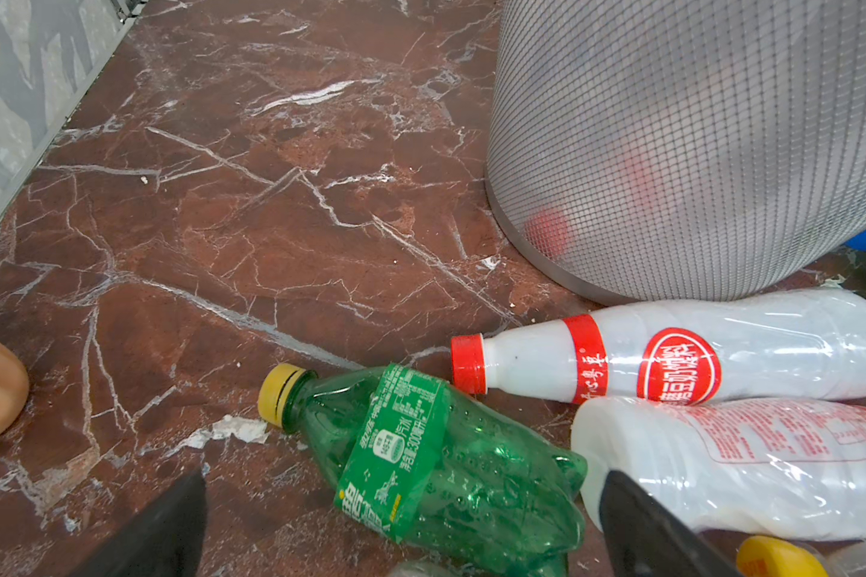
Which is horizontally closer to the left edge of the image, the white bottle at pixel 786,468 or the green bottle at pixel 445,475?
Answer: The green bottle.
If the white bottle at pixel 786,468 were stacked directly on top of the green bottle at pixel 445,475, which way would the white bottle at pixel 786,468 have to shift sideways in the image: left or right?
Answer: Left.
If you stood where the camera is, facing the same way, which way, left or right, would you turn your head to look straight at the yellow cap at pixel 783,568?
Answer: Right.
